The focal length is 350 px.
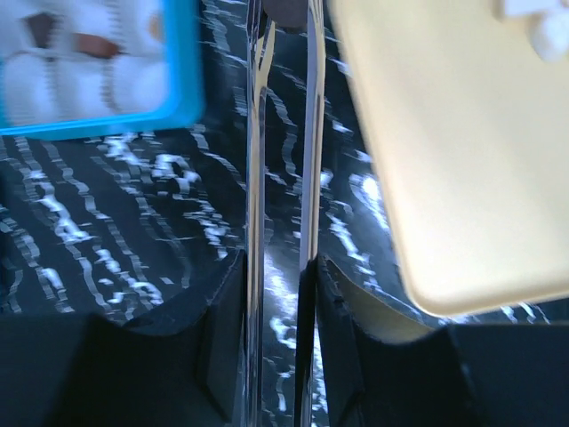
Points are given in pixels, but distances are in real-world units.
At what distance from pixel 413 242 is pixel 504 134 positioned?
4.46 inches

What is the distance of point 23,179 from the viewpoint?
36.2 centimetres

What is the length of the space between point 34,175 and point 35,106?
0.076 meters

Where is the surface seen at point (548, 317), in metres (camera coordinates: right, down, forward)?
(0.225, 0.086, 0.294)

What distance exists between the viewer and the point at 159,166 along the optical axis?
335 mm

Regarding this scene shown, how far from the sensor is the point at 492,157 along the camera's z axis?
0.927 ft

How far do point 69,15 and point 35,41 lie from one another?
4.2 centimetres

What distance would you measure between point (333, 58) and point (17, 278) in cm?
40.3

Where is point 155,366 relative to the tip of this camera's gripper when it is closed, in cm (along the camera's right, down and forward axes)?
(-1.7, 0.2, -10.0)

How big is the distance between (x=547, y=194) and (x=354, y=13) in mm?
217

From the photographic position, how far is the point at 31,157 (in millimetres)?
357

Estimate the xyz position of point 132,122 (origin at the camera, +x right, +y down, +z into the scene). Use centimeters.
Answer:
(-12.5, -7.7, 28.1)

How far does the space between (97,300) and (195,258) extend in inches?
4.84

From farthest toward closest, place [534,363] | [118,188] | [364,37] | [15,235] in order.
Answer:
[15,235], [118,188], [364,37], [534,363]

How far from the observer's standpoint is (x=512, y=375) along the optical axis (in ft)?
0.101

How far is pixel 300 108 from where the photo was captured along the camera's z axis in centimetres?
30.7

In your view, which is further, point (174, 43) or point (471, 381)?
point (174, 43)

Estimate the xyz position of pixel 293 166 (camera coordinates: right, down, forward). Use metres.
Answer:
(0.007, -0.045, 0.314)

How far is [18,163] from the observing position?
0.360 metres

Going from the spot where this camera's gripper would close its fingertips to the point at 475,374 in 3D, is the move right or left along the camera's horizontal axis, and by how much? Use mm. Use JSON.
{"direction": "right", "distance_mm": 20}

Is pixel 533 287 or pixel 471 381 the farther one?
pixel 533 287

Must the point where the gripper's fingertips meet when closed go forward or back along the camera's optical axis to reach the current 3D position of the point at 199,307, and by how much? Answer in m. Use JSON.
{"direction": "back", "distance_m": 0.065}

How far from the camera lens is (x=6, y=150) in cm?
36.1

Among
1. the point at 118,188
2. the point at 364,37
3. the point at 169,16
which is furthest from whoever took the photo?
the point at 118,188

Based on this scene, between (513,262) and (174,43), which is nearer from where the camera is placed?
(174,43)

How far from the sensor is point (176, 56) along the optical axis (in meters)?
0.268

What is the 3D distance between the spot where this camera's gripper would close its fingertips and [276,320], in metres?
0.202
